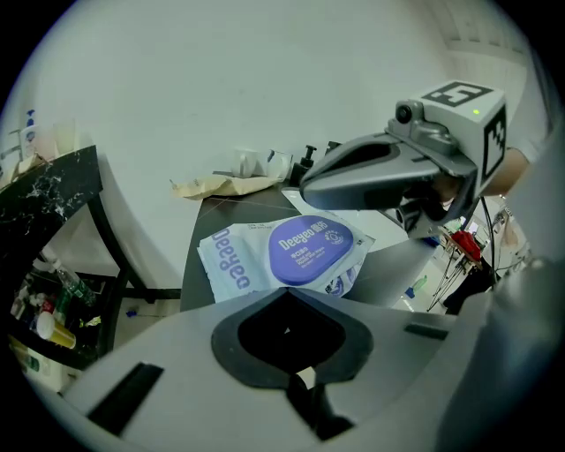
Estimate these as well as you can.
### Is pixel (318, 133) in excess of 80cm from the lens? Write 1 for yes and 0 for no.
0

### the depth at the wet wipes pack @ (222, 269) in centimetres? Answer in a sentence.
Its depth is about 10.6cm.

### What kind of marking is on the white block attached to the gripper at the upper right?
Black-and-white square fiducial markers

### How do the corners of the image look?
Dark, with a fisheye-style vignette

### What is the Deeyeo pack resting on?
The Deeyeo pack is resting on a dark table.

